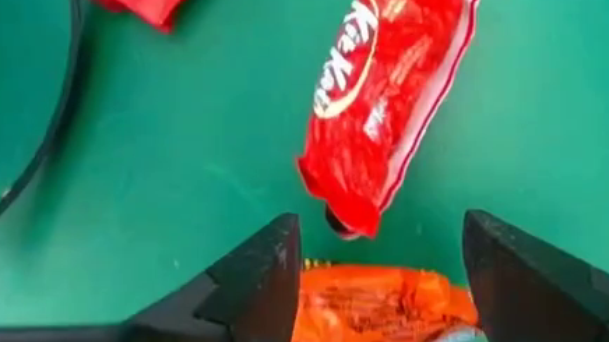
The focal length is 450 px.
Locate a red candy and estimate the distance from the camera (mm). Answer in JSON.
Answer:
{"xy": [386, 66], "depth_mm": 120}

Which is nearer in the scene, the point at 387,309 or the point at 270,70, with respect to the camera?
the point at 387,309

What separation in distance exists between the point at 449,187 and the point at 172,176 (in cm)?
8.7

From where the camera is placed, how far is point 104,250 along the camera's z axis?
153mm

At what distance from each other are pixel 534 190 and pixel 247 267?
95 millimetres

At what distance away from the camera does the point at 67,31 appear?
0.153 meters

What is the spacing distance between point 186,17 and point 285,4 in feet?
0.106

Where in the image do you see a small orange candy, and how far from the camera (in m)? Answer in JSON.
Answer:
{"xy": [379, 317], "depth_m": 0.116}

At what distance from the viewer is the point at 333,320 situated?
0.118m

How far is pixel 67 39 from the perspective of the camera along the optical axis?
153 millimetres

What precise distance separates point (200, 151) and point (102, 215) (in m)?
0.039

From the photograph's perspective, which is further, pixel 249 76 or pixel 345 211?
pixel 249 76

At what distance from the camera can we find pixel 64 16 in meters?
0.153

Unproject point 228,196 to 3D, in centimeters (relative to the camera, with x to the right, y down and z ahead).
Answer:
(-2.4, 0.8, 14.6)

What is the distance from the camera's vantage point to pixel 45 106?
0.155 m

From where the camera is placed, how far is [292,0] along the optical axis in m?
0.141

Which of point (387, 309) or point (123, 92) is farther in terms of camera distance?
point (123, 92)

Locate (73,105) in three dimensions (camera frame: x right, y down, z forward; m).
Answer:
(-0.076, -0.022, 0.154)

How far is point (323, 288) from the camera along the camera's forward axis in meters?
0.121
